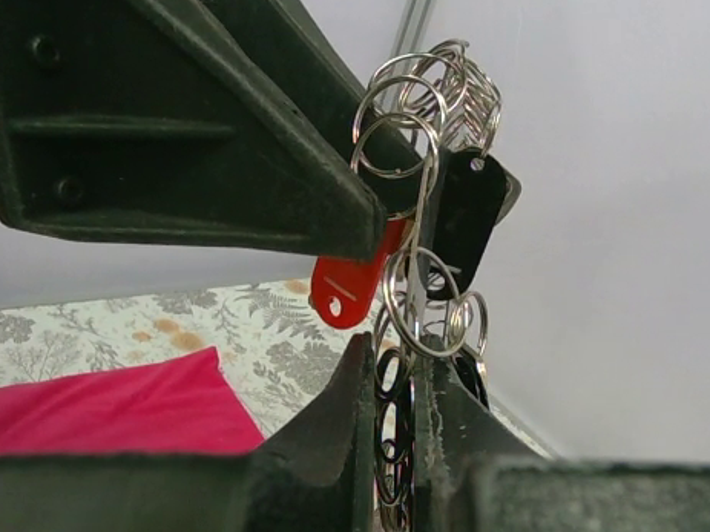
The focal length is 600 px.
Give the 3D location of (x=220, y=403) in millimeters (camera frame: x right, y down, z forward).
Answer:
(-144, 148, 654)

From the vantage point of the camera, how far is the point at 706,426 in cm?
64.3

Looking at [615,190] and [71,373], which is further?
[615,190]

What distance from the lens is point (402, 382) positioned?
0.364ft

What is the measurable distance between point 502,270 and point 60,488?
2.753 feet

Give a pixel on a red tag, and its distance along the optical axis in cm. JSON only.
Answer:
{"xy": [350, 288], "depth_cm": 16.1}

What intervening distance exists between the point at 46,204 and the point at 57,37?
0.036 m

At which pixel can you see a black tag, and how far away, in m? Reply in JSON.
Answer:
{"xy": [465, 212], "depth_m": 0.134}

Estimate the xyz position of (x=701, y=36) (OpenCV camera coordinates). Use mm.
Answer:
(374, -249, 619)

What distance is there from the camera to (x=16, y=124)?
0.428 ft

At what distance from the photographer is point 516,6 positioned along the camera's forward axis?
0.794 metres

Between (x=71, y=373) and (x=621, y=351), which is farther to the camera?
(x=621, y=351)

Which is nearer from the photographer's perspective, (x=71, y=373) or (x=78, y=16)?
(x=78, y=16)

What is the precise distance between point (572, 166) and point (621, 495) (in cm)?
77.6

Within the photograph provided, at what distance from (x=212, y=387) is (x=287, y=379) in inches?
4.24

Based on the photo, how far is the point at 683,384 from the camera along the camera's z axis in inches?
25.95

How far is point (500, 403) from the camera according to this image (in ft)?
2.776

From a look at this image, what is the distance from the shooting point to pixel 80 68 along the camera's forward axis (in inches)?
5.19

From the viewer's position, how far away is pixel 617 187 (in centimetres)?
70.5
